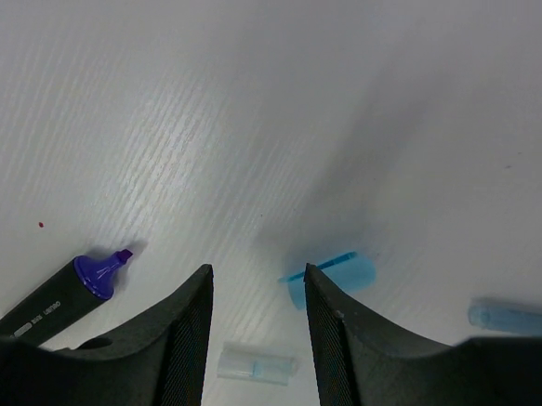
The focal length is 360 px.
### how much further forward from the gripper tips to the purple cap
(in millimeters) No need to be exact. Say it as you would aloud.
Nineteen millimetres

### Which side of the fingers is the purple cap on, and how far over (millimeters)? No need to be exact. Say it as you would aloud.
Eighty-three millimetres left

